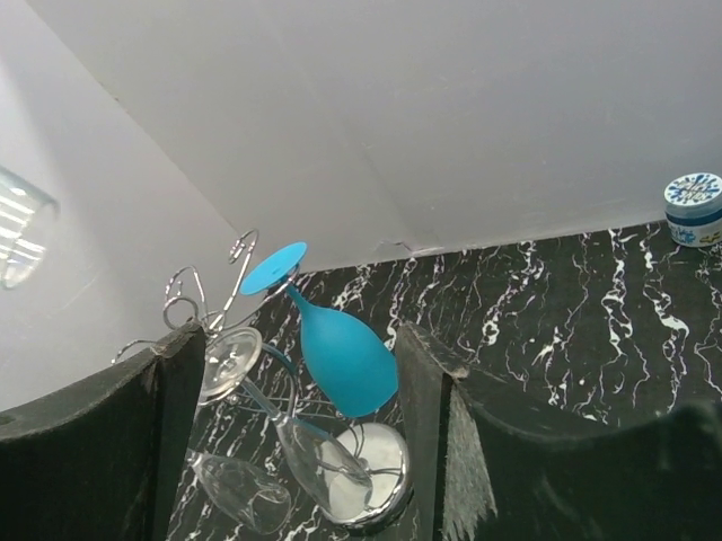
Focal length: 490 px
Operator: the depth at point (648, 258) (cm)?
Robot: Roughly 66.2 cm.
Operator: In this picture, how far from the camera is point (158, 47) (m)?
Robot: 0.793 m or so.
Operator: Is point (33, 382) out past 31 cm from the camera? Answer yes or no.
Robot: yes
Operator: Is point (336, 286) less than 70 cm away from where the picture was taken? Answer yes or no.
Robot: no
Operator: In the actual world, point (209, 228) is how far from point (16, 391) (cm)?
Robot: I get 47.1 cm.
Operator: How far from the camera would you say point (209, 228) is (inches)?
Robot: The camera is 40.5 in from point (209, 228).
